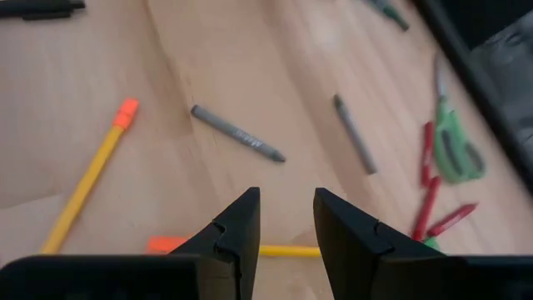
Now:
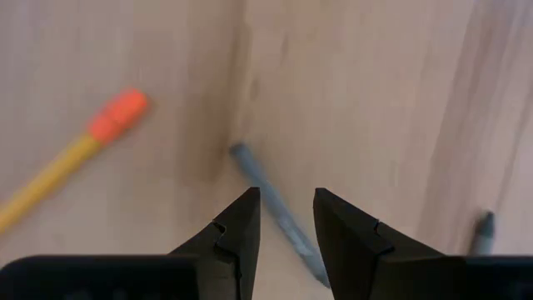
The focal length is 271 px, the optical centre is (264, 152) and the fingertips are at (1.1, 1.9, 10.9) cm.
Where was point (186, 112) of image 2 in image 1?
[160, 102]
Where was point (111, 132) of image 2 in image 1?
[127, 120]
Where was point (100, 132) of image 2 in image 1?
[122, 121]
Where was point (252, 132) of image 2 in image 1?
[199, 100]
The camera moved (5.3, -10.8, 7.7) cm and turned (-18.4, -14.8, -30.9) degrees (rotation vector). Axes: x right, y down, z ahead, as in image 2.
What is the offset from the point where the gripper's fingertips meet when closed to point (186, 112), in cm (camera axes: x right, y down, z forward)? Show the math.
In image 1: (160, 102)
Lens distortion: small
With the camera's turn undone = (160, 102) rotated by (18.4, 14.8, 30.9) degrees = (291, -22)
Shift in y = -22 - 112 = -134 px
Pixels from centre = -22 - 152 = -174 px
Depth = (focal length · move down - pixels from centre · move ahead) / shift = (271 · (-10.8) - (-174) · 7.7) / (-134) = (-2926.8 - (-1339.8)) / (-134) = -1587 / (-134) = 11.8 cm
Right of the camera = (x - centre x) · depth / focal length = (186 - 264) · 11.8 / 271 = -3.4 cm
Down from the camera = (y - centre y) · depth / focal length = (112 - 152) · 11.8 / 271 = -1.7 cm
Offset = (right, down, depth) - fingertips = (-3.4, -1.7, 11.8) - (1.1, 1.9, 10.9) = (-4.5, -3.6, 0.9) cm
Would the fingertips close on that exact spot? no
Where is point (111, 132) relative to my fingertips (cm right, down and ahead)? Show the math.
In image 1: (127, 120)
Lens distortion: small
With the camera's turn undone = (127, 120) rotated by (18.4, 14.8, 30.9) degrees = (252, -18)
Shift in y = -18 - 132 = -150 px
Pixels from centre = -18 - 152 = -170 px
Depth = (focal length · move down - pixels from centre · move ahead) / shift = (271 · (-10.8) - (-170) · 7.7) / (-150) = (-2926.8 - (-1309)) / (-150) = -1617.8 / (-150) = 10.8 cm
Right of the camera = (x - centre x) · depth / focal length = (111 - 264) · 10.8 / 271 = -6.1 cm
Down from the camera = (y - centre y) · depth / focal length = (132 - 152) · 10.8 / 271 = -0.8 cm
Offset = (right, down, depth) - fingertips = (-6.1, -0.8, 10.8) - (1.1, 1.9, 10.9) = (-7.2, -2.7, -0.1) cm
Would the fingertips close on that exact spot? no
